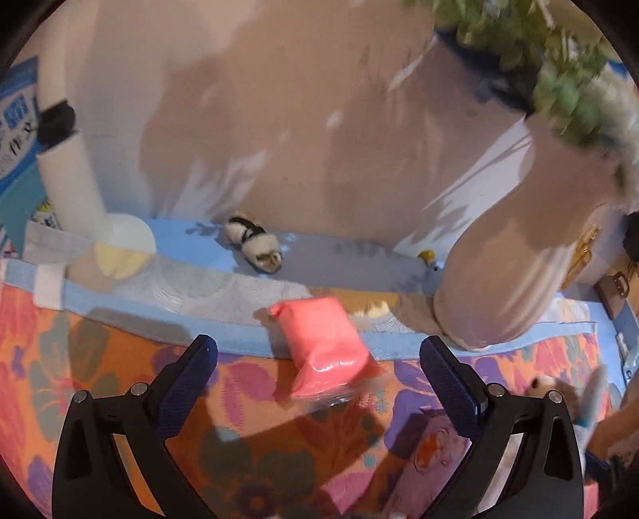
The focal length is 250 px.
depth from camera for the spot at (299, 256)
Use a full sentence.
The spot at (299, 256) lies at roughly 20.6 centimeters from the camera.
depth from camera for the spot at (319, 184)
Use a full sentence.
The spot at (319, 184) lies at roughly 19.5 centimeters from the camera.
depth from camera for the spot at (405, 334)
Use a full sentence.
The spot at (405, 334) lies at roughly 16.4 centimeters from the camera.
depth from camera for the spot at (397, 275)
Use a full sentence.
The spot at (397, 275) lies at roughly 21.3 centimeters from the camera.
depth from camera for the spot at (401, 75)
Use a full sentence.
The spot at (401, 75) lies at roughly 12.6 centimeters from the camera.
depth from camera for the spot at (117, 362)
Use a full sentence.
The spot at (117, 362) lies at roughly 9.8 centimeters from the camera.
